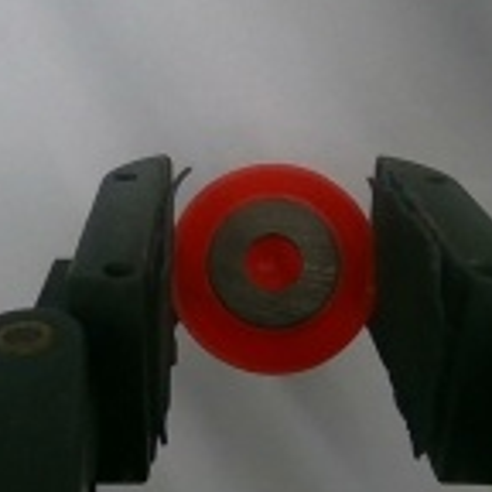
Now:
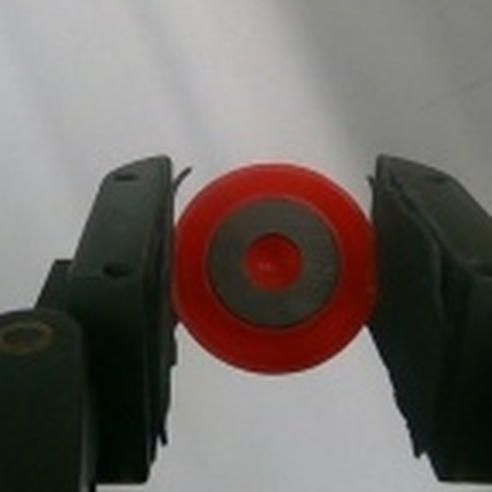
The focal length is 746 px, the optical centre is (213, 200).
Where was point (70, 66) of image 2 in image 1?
out of view
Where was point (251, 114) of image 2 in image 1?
out of view
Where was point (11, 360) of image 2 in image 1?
on the gripper
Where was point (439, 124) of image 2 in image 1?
out of view
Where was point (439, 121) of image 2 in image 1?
out of view
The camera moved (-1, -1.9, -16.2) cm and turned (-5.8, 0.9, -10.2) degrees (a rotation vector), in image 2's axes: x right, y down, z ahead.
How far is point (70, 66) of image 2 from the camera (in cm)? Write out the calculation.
In image 1: out of view, so can't triangulate
Estimated depth ≈ 30.4 cm
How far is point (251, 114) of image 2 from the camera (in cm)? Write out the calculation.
In image 1: out of view, so can't triangulate
Estimated depth ≈ 30.3 cm
